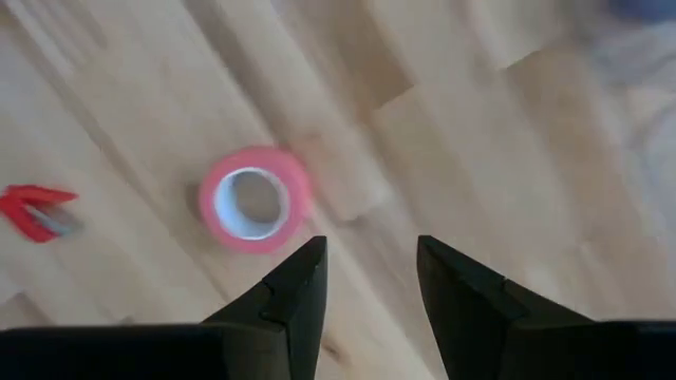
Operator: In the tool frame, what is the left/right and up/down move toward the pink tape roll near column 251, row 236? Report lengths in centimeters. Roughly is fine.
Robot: left by 7 centimeters; down by 4 centimeters
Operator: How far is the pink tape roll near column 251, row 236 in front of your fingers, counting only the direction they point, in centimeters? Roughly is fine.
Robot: 8 centimeters
